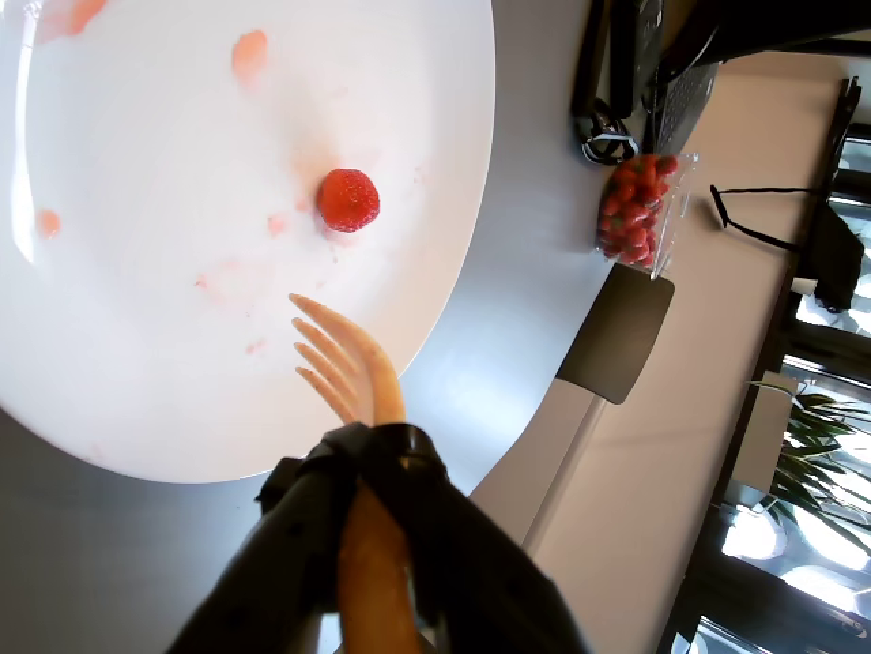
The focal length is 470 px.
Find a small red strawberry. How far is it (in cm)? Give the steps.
Location: (350, 200)
Edge pixels: (347, 169), (347, 232)
Size in pixels = 232 - 169 = 63 px
True size ≈ 2.7 cm
Distance = focal length · true size / size in pixels = 470 · 2.7 / 63 = 20.1 cm
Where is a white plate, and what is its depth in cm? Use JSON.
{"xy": [138, 342], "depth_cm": 16.3}
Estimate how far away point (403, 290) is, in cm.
28.3
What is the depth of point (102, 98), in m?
0.132
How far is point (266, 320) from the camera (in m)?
0.207
